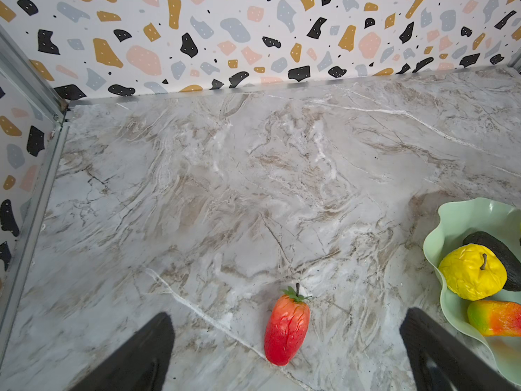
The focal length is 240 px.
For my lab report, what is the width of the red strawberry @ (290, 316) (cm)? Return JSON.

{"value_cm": 4.5}

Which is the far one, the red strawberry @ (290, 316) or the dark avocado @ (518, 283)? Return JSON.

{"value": "dark avocado"}

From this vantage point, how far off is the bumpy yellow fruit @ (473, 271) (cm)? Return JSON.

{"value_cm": 30.3}

